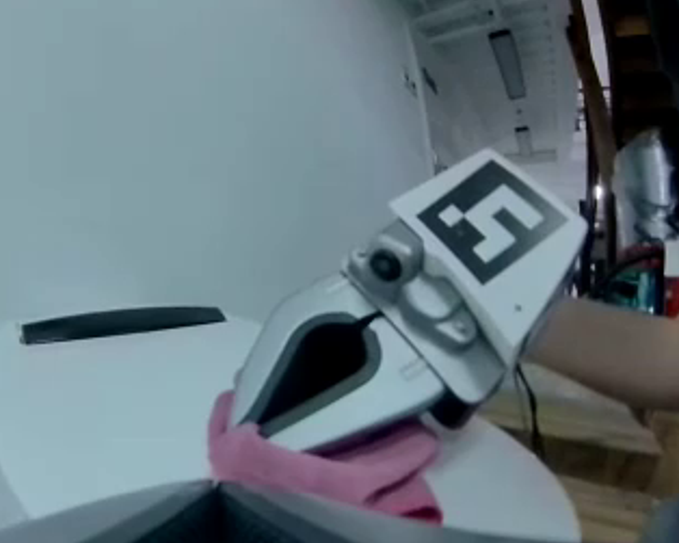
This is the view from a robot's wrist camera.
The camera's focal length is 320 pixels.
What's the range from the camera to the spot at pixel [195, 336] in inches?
15.0 inches
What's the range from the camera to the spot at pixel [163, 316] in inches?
16.1 inches
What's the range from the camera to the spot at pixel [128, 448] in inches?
5.6 inches
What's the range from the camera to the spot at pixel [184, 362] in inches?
11.4 inches
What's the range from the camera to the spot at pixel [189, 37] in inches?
28.4 inches
